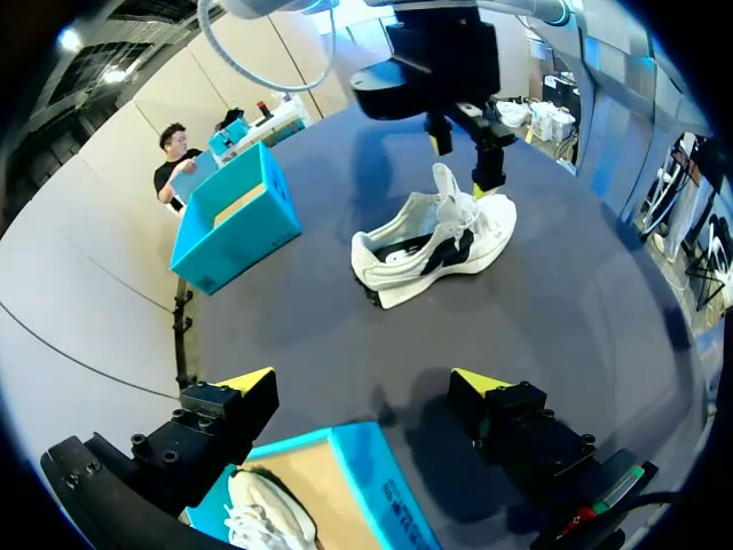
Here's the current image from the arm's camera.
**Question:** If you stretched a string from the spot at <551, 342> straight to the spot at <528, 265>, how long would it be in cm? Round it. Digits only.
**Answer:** 13

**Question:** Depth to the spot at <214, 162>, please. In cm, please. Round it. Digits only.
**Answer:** 119

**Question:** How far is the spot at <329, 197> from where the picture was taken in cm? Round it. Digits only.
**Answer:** 56

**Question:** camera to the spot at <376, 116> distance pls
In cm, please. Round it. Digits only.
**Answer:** 14

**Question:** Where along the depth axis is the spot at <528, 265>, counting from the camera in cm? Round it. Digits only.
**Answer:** 33

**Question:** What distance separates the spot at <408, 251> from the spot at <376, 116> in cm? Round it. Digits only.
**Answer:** 24

